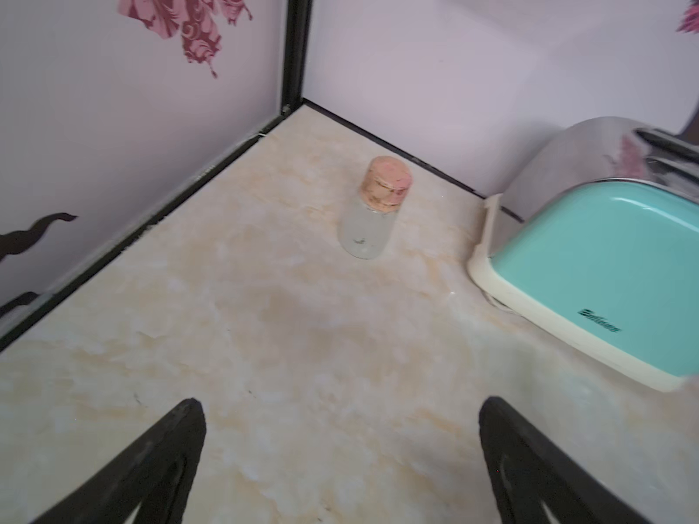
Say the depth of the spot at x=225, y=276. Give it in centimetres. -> 31.9 cm
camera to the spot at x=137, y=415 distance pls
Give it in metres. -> 0.234 m
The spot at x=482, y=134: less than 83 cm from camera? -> yes
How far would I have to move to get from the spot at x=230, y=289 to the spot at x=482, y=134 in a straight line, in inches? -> 17.8 in
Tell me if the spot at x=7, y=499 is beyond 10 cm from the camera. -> yes
